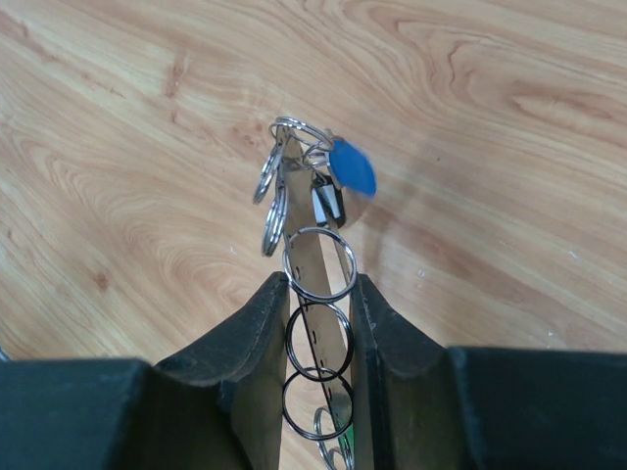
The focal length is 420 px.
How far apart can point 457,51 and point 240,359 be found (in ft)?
0.74

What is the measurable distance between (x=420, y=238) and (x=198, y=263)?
0.508 ft

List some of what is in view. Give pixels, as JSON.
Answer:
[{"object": "dark-headed key", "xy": [327, 201]}, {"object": "blue-headed key", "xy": [351, 166]}, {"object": "strip", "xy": [312, 269]}]

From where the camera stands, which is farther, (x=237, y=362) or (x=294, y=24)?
(x=294, y=24)

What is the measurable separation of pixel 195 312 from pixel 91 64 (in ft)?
0.79

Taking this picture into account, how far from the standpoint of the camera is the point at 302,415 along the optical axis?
25.3 cm

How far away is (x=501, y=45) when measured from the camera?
227 mm

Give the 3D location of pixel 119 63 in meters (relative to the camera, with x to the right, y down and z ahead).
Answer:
(-0.163, -0.144, 0.351)

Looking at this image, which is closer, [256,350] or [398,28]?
[256,350]

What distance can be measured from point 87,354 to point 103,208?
11.7 centimetres

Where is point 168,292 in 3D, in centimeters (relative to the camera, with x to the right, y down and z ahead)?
(-10.5, 4.2, 30.6)

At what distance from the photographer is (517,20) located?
0.736ft

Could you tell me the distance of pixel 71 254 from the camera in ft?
1.16

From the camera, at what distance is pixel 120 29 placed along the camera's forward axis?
0.35m

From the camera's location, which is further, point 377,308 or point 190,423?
point 377,308

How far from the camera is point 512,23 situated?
0.23 meters

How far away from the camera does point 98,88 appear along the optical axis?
1.176ft

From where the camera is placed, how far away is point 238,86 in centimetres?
29.7
